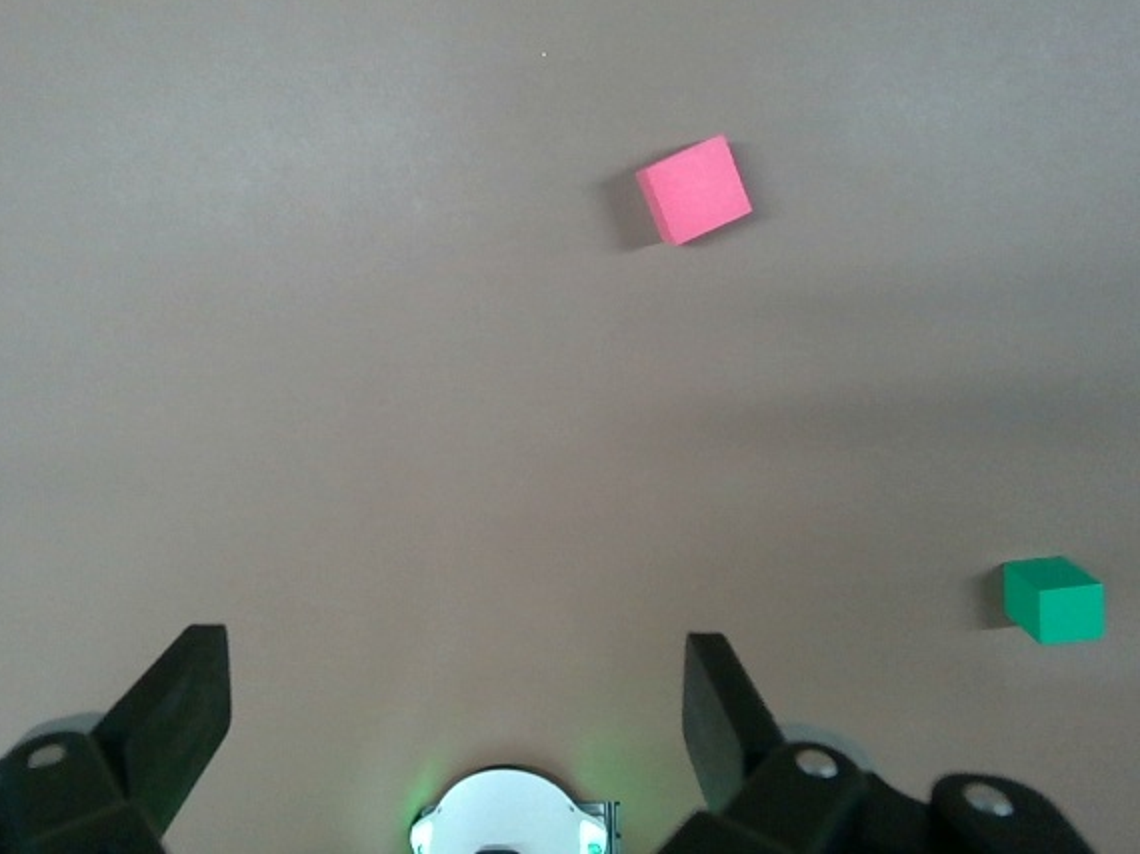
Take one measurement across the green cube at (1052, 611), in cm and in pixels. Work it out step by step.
Physical size ≈ 7.3 cm
Endpoints: (1052, 557), (1052, 645)
Size in pixels = 645 - 557 = 88 px
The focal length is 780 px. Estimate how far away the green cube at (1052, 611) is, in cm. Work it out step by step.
Depth = focal length * physical size / size in pixels = 780 * 7.3 / 88 = 64.7 cm
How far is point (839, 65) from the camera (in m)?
0.582
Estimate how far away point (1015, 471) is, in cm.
64.5
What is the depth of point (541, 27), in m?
0.588
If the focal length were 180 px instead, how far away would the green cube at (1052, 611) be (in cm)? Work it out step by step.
Depth = focal length * physical size / size in pixels = 180 * 7.3 / 88 = 14.9 cm
